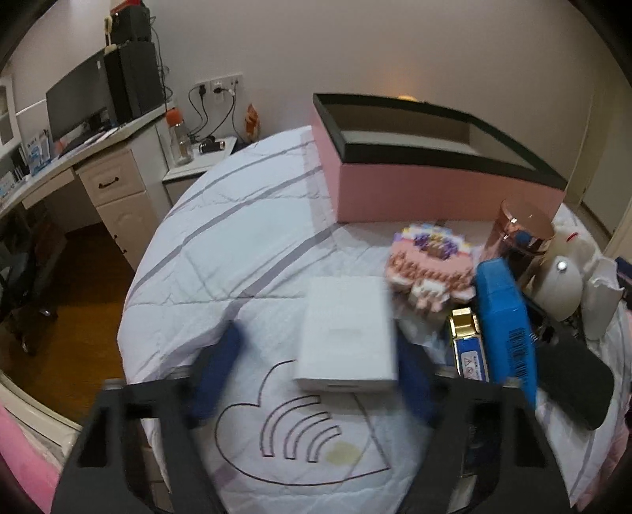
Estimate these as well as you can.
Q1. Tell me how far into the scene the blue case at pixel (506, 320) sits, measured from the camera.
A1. About 8.4 cm.

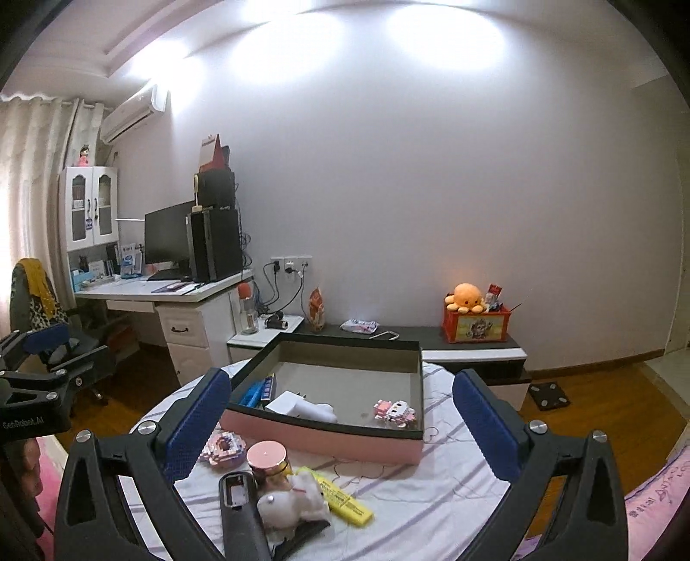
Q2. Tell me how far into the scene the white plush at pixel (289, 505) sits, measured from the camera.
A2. About 18.5 cm.

